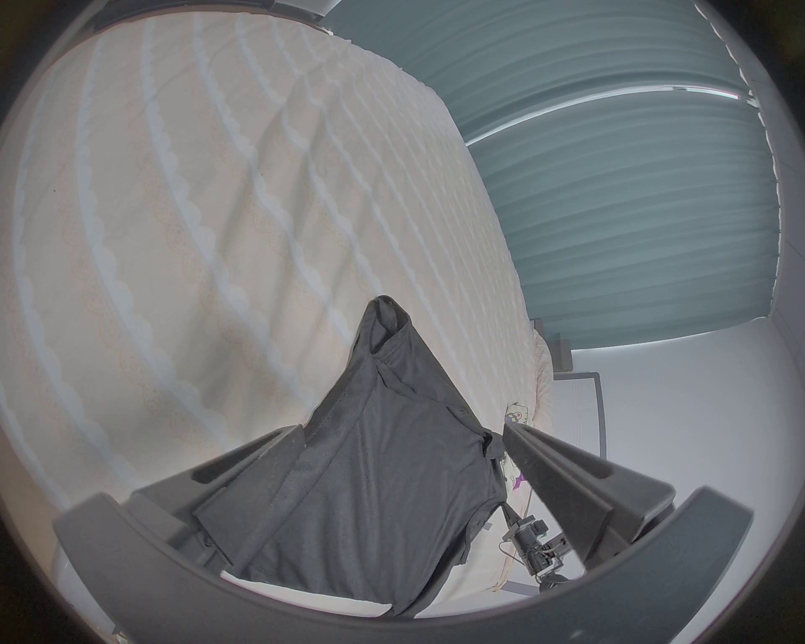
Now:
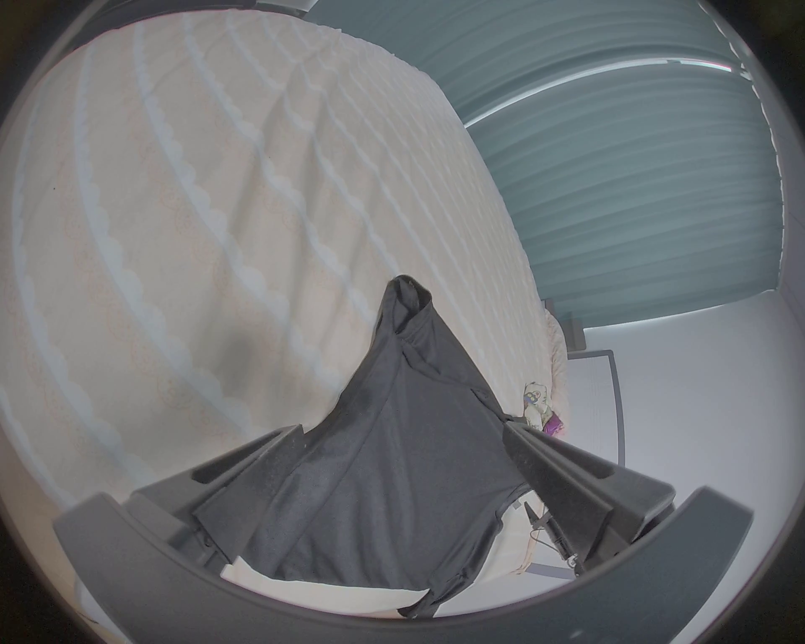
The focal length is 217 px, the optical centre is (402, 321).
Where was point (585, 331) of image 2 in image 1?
[572, 352]
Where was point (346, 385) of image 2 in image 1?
[321, 402]
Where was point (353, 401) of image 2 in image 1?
[325, 418]
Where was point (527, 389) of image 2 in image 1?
[509, 409]
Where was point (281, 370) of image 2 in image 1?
[259, 385]
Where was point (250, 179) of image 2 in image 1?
[240, 197]
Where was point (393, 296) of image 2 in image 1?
[372, 316]
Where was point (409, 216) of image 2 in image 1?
[398, 236]
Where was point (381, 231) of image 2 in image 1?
[367, 252]
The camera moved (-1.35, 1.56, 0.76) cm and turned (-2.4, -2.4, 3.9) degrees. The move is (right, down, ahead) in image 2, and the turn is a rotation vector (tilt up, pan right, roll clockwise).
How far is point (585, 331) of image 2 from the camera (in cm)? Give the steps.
Same point in image 1: (572, 352)
Lens distortion: too large to triangulate
Estimated depth ≈ 151.4 cm
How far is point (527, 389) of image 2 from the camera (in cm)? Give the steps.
Same point in image 1: (509, 409)
Lens distortion: too large to triangulate
Estimated depth ≈ 64.6 cm
